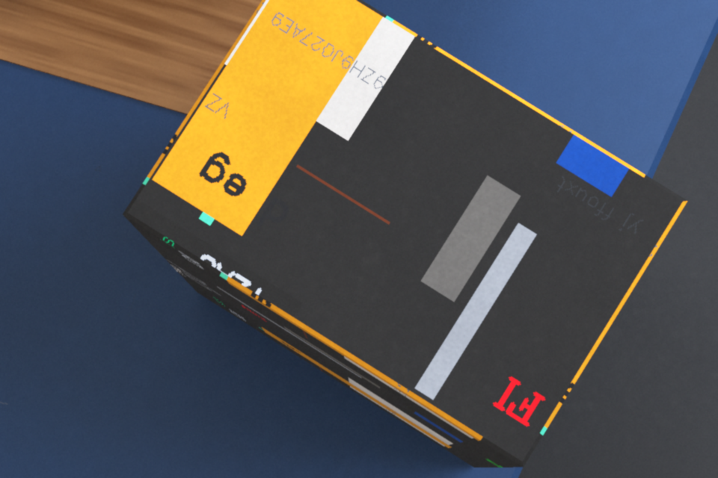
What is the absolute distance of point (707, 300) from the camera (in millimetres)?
1353

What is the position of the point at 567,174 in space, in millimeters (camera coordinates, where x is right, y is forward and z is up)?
(41, 370, 13)

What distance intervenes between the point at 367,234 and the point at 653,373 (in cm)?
100.5

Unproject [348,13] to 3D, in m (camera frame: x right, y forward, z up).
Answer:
(-0.002, 0.374, 0.045)

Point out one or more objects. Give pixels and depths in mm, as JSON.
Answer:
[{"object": "box", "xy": [402, 223], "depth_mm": 369}]

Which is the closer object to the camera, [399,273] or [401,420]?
[399,273]

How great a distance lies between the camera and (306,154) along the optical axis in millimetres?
371

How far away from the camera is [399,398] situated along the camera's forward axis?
0.402 metres

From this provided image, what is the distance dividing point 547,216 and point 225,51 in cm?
19.6

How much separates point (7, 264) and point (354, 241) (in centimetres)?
19.6

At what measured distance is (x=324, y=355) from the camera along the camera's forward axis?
42.1 centimetres

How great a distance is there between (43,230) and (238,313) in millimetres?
77

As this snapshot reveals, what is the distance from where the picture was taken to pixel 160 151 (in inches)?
21.29

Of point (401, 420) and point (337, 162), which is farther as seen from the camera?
point (401, 420)

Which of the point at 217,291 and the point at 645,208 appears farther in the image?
the point at 217,291

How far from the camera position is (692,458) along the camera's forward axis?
1340 millimetres

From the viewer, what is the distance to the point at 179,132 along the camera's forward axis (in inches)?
14.61

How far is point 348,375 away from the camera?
450mm
